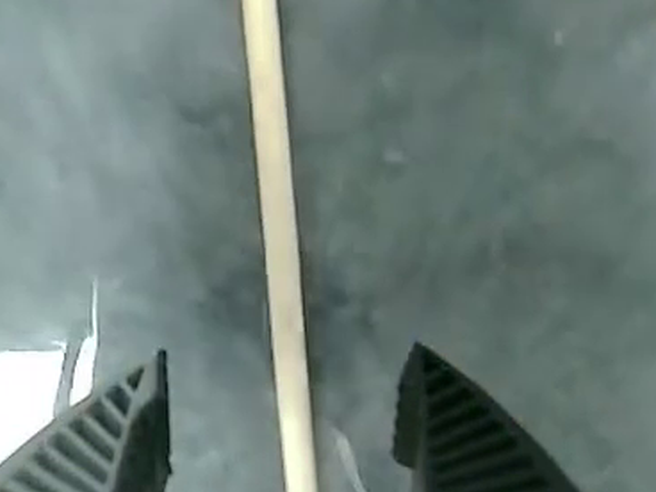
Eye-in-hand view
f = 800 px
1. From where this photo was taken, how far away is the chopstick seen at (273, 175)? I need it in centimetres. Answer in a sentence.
The distance between the lens and the chopstick seen at (273, 175) is 14.2 centimetres.
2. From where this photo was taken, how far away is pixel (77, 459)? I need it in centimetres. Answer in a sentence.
The distance between the lens and pixel (77, 459) is 9.8 centimetres.
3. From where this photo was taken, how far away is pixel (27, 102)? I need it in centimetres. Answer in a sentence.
The distance between the lens and pixel (27, 102) is 13.5 centimetres.
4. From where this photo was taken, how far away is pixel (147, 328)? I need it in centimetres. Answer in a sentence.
The distance between the lens and pixel (147, 328) is 14.4 centimetres.
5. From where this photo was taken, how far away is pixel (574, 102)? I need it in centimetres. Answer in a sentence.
The distance between the lens and pixel (574, 102) is 14.8 centimetres.
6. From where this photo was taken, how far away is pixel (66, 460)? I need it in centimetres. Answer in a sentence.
The distance between the lens and pixel (66, 460) is 9.8 centimetres.
